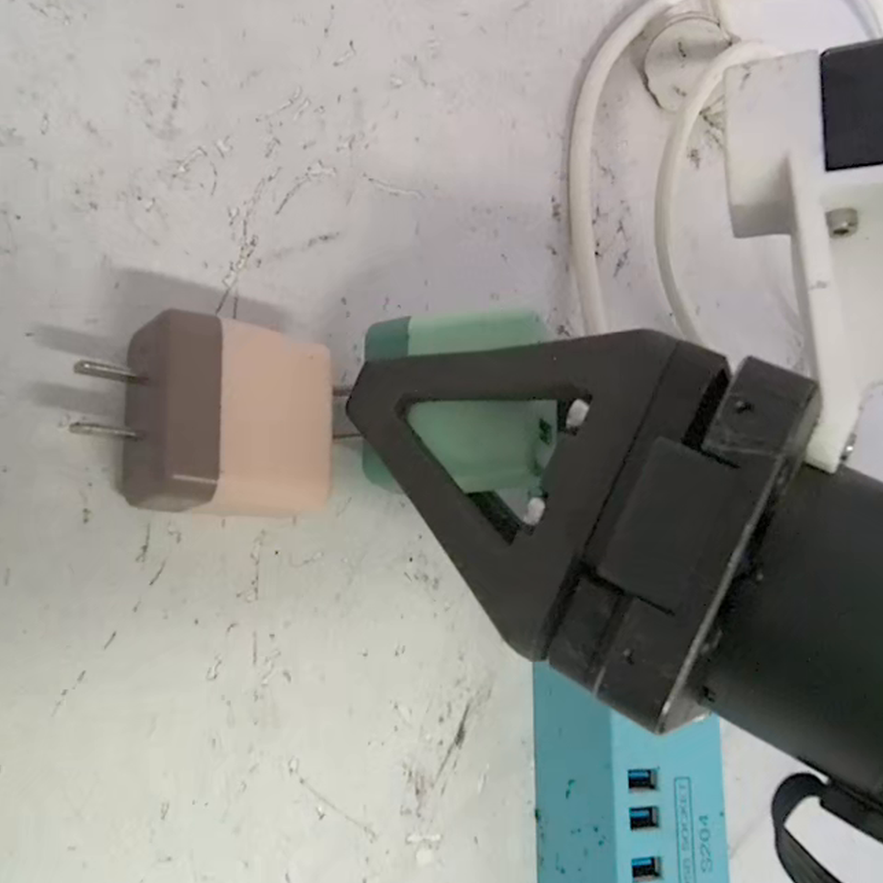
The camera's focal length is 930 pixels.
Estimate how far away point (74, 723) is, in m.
0.21
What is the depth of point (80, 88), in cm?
23.5
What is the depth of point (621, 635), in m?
0.17
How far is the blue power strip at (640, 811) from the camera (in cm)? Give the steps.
Physical size ≈ 5.6 cm
Opposite edges: (536, 815), (724, 809)
Apparent size = √((724 − 536)² + (815 − 809)²) = 188 px
Depth = focal length × physical size ÷ apparent size = 930 × 5.6 ÷ 188 = 27.7 cm
